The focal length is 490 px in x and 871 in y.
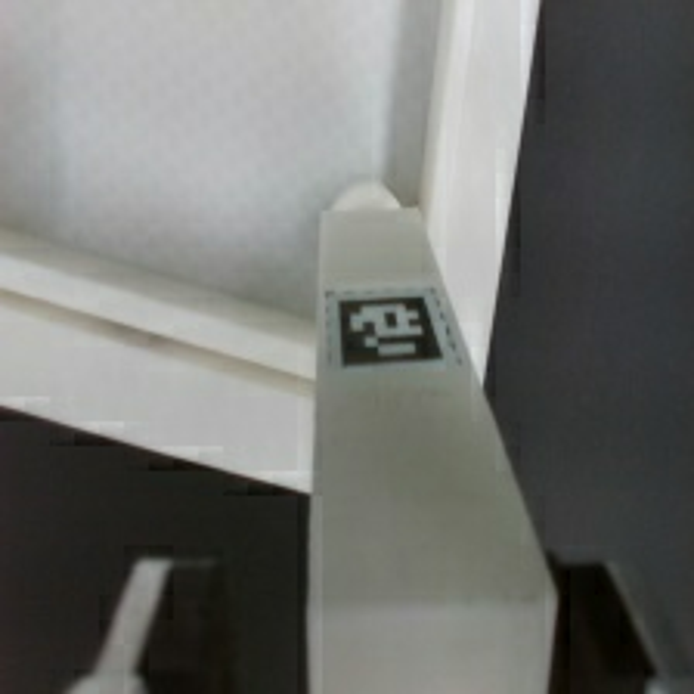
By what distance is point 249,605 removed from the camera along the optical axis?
0.702ft

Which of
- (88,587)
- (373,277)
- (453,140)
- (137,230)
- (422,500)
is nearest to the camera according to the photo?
(422,500)

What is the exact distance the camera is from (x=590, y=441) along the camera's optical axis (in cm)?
21.0

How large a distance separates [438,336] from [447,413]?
18 millimetres

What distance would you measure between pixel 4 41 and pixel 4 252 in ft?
0.155

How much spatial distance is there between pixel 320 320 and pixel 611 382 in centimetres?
15.3

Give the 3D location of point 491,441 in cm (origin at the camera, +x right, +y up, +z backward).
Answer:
(2.4, -1.0, -8.4)

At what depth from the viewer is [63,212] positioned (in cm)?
18.8

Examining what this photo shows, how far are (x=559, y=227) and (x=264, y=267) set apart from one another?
119 millimetres

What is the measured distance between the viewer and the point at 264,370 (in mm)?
171

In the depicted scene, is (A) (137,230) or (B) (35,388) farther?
(A) (137,230)

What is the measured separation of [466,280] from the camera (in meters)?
0.172

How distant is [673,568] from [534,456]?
73mm

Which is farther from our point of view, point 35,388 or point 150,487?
point 150,487

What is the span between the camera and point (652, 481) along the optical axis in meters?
0.214

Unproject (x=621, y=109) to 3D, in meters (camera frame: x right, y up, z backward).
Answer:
(0.106, 0.051, -0.193)

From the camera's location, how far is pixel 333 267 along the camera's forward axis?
12.7 cm

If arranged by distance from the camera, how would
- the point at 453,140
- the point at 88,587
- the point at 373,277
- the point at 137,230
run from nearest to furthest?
the point at 373,277
the point at 453,140
the point at 137,230
the point at 88,587

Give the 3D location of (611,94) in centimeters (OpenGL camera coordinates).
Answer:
(10.2, 5.4, -19.2)

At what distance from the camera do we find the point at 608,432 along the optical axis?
210 mm

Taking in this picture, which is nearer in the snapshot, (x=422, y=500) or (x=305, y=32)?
(x=422, y=500)

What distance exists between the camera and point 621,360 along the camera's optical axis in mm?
206
